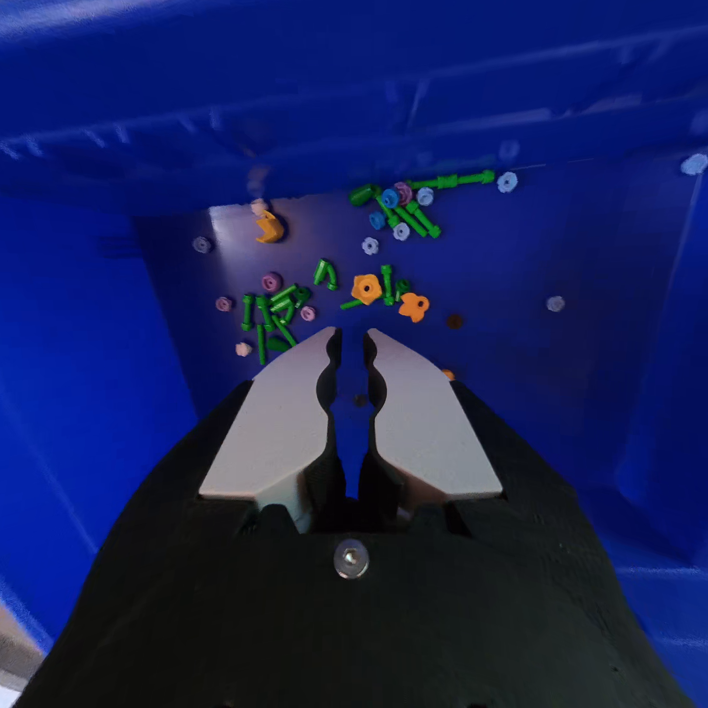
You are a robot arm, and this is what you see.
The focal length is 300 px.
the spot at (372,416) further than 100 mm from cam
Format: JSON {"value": false}
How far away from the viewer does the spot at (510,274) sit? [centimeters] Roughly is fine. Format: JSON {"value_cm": 15}
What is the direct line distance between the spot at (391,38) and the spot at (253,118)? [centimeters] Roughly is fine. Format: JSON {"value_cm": 4}
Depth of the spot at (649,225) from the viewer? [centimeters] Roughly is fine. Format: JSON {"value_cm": 13}
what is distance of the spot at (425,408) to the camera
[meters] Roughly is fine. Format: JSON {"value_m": 0.08}
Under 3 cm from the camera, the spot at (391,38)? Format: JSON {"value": false}
